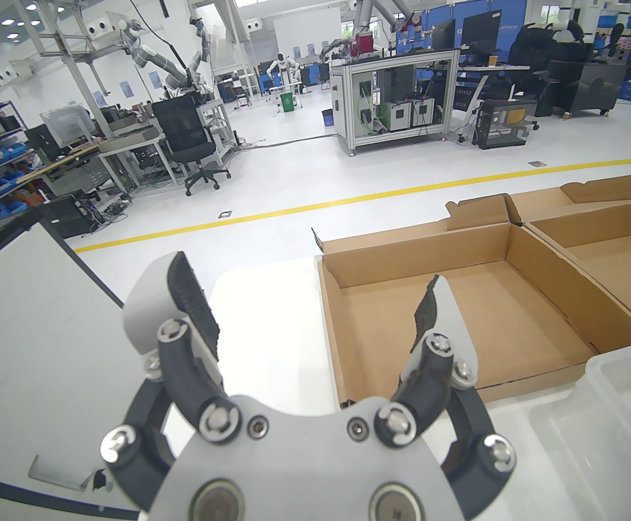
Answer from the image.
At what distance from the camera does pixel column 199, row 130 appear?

Maybe 2.74 metres.

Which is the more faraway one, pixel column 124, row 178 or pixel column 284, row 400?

It's pixel column 124, row 178.

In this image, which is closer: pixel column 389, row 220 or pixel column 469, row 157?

Pixel column 389, row 220.

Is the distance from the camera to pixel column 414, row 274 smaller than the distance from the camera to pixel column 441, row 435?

no

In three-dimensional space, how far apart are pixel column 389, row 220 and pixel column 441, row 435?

Just about 1.68 metres.

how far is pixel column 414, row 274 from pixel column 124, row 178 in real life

Looks like 4.34 metres.

